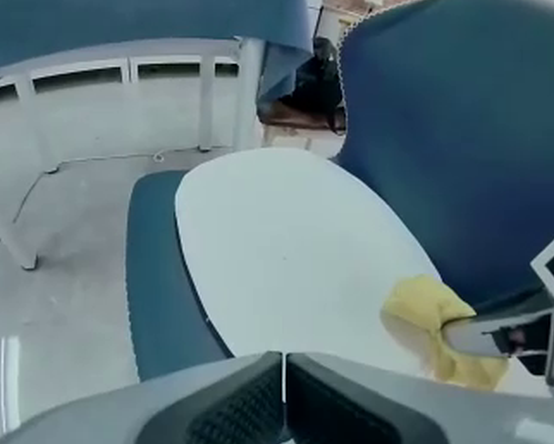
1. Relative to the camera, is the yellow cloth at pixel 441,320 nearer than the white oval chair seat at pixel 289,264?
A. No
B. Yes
B
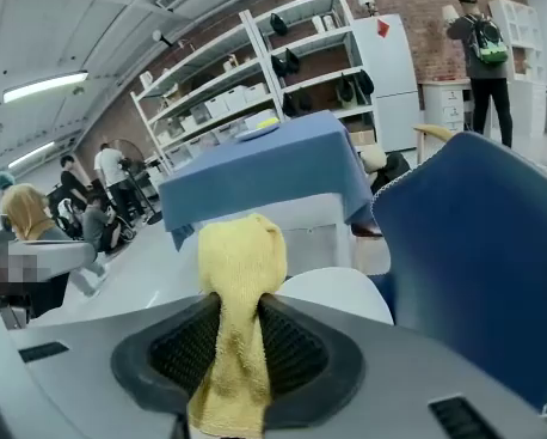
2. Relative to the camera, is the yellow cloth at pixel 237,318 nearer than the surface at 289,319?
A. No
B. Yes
A
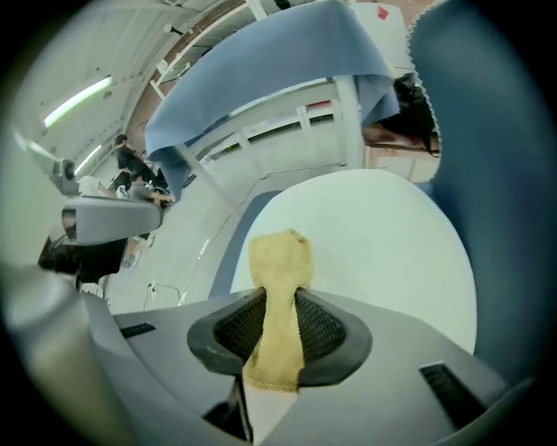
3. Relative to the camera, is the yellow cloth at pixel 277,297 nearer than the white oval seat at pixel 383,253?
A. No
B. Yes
B
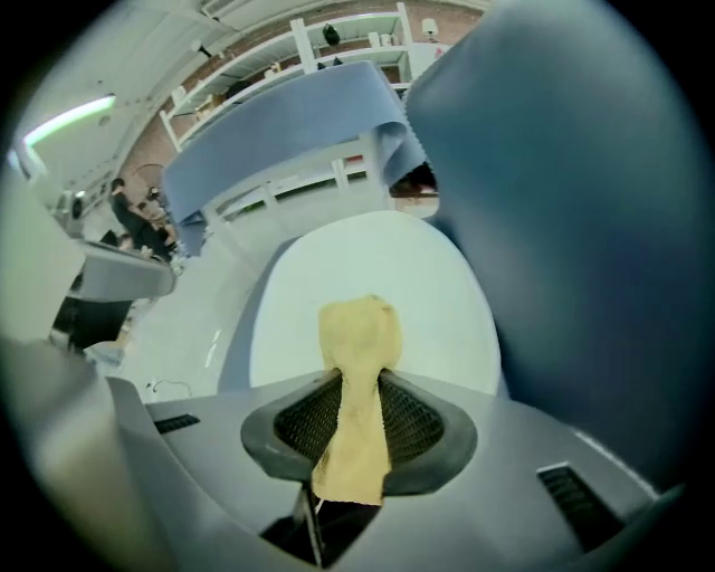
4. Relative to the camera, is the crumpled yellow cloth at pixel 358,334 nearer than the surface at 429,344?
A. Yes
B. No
A
